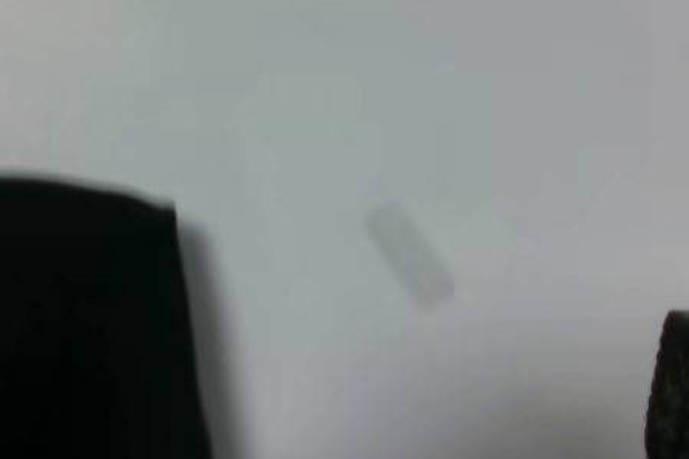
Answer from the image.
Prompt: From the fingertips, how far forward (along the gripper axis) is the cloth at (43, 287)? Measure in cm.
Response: 5 cm

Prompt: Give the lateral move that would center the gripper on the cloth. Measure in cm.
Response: 4 cm left

